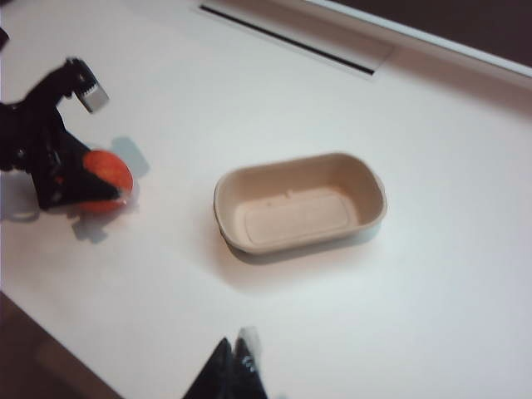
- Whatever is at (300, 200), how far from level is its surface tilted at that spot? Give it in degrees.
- Around 2°
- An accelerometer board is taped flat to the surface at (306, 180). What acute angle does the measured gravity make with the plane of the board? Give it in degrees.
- Around 15°
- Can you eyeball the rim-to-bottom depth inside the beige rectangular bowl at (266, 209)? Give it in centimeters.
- Around 4.8cm
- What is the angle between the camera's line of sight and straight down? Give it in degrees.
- Around 35°
